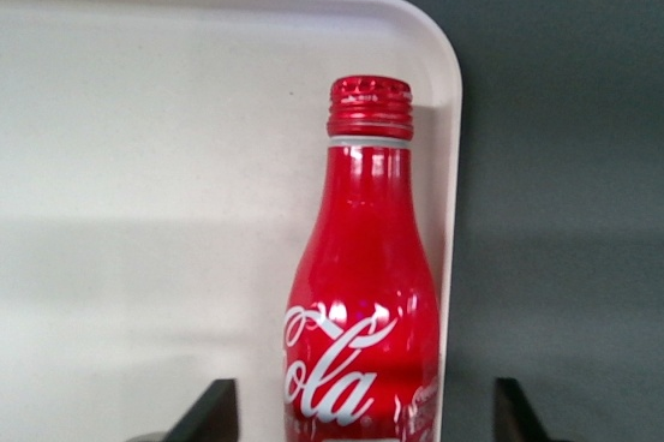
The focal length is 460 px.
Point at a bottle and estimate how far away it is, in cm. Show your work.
Location: (362, 315)
Endpoints: (289, 297), (436, 297)
Apparent size = 436 - 289 = 147 px
True size ~ 4.9 cm
Distance from the camera = focal length * true size / apparent size = 460 * 4.9 / 147 = 15.3 cm
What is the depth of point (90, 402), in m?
0.192
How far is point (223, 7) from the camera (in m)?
0.185
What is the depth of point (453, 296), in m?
0.194
